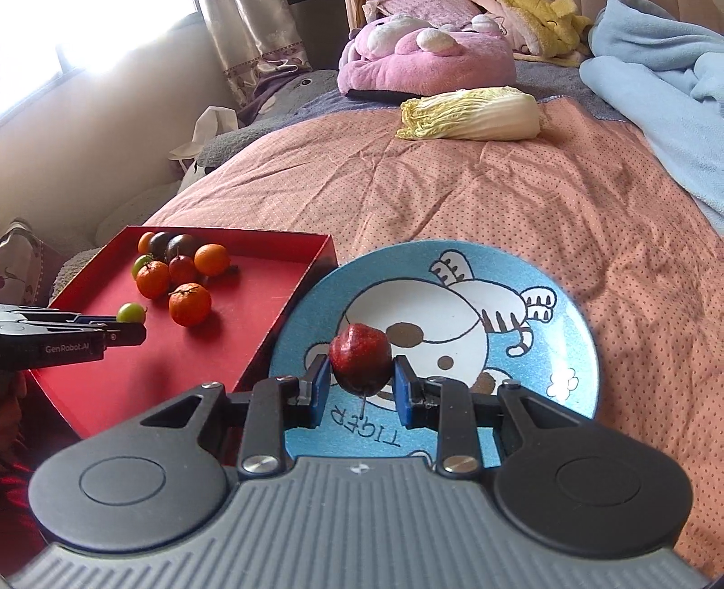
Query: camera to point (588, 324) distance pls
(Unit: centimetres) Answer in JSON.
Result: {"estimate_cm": 19.7}
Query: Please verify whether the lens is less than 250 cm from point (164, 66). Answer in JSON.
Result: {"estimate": true}
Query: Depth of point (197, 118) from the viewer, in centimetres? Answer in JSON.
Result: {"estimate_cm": 127.5}
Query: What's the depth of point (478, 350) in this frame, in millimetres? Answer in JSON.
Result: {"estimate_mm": 217}
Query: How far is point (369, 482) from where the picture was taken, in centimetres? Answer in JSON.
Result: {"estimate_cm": 5.2}
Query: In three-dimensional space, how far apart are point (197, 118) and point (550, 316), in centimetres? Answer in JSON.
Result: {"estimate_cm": 158.7}
